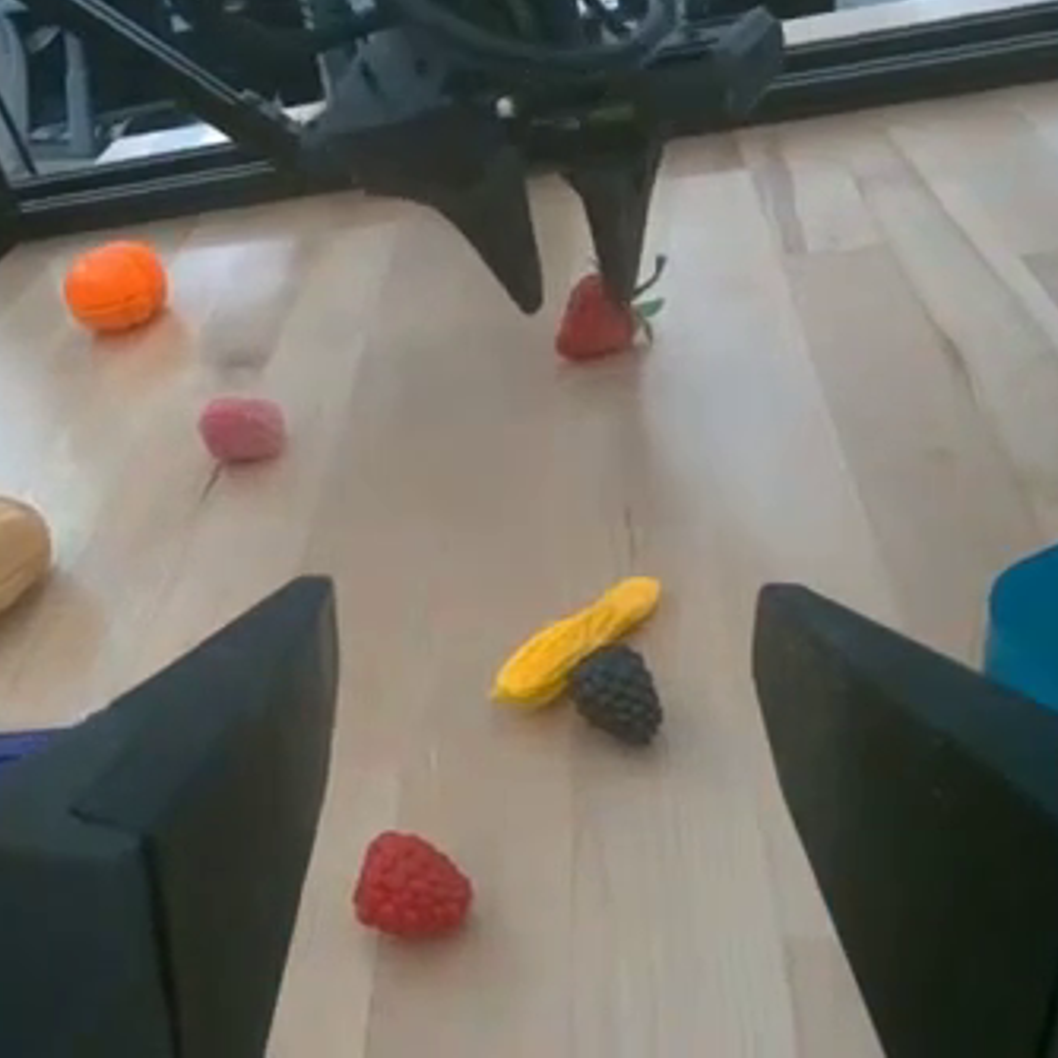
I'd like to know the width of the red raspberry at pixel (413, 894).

1.0 in

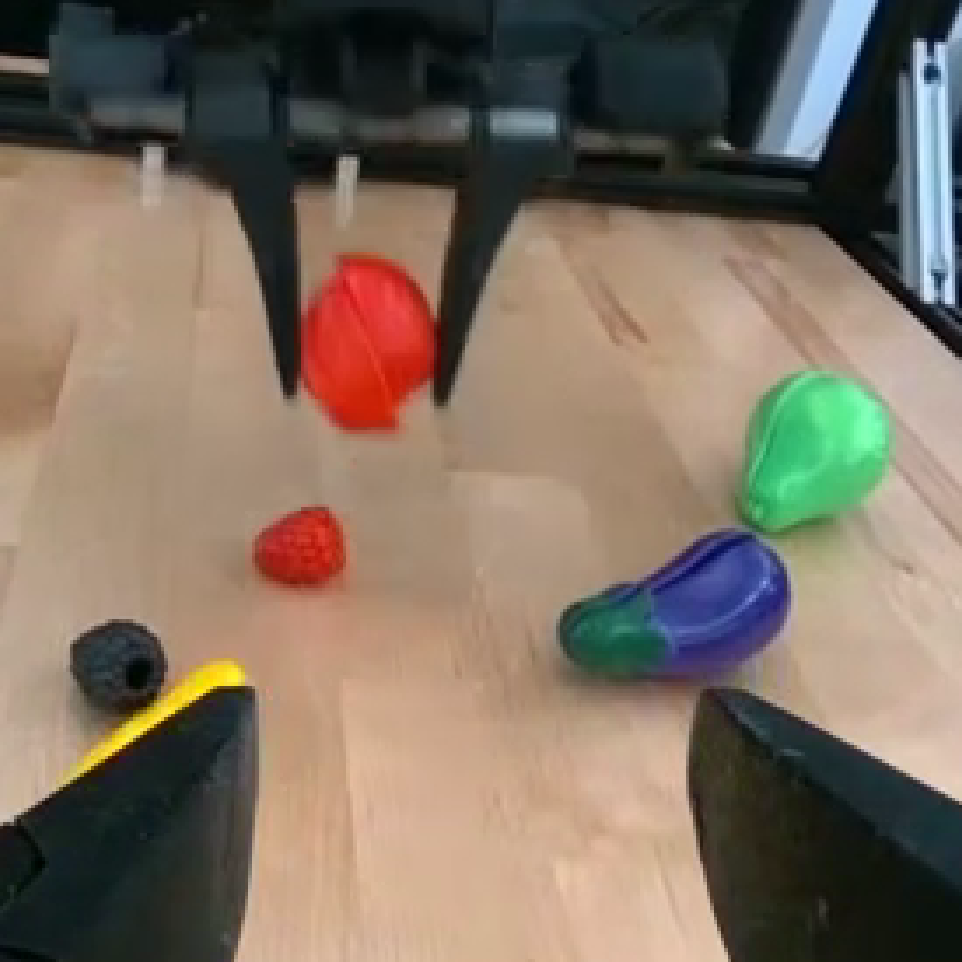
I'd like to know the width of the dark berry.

0.9 in

